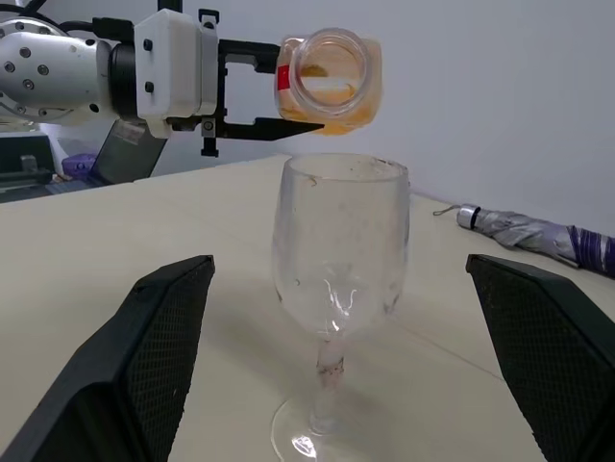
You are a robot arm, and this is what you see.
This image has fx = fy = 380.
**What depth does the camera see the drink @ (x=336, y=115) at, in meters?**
0.22

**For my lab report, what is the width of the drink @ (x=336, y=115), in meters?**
0.06

